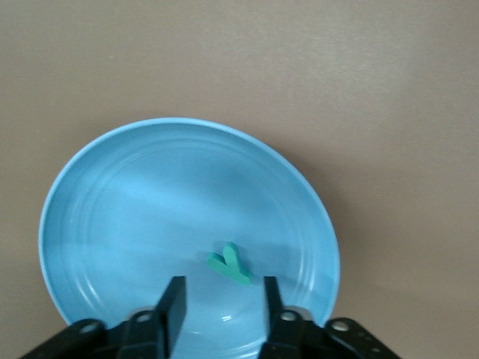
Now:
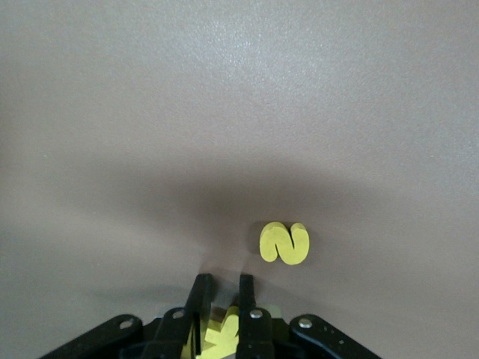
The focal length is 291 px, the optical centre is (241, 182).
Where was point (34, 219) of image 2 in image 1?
[374, 326]
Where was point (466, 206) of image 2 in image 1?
out of view
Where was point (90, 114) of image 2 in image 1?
[433, 263]
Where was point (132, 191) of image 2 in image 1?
[452, 311]
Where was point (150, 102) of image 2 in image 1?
out of view
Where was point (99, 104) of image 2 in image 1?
[442, 257]
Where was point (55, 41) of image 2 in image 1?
[419, 219]
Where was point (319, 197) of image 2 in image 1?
out of view
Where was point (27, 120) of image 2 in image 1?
[385, 266]
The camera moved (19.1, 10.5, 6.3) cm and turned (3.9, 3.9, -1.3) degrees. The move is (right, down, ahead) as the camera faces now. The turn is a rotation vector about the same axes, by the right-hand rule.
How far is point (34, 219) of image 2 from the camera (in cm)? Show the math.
In image 1: (374, 326)
Lens distortion: small
Corrected for the turn = (374, 326) rotated by (-3.9, -3.9, 1.3) degrees = (352, 350)
Parallax in x = 352 - 34 = 318 px
Pixels from centre = 352 - 241 = 111 px
Depth = (focal length * move right - pixels from centre * move ahead) / parallax = (291 * 19.1 - 111 * 6.3) / 318 = (5558.1 - 699.3) / 318 = 4858.8 / 318 = 15.3 cm
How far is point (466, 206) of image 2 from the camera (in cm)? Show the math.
In image 1: out of view, so can't triangulate
Estimated depth ~ 14.5 cm
